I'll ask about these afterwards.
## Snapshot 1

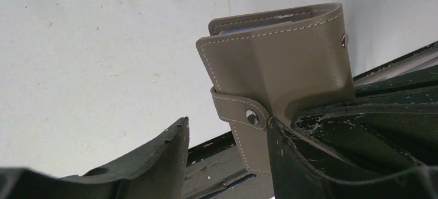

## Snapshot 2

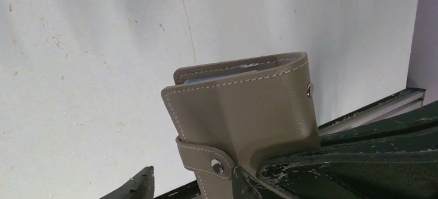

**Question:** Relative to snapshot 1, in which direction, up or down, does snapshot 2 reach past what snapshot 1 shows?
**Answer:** up

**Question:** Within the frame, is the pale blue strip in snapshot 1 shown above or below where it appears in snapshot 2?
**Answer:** above

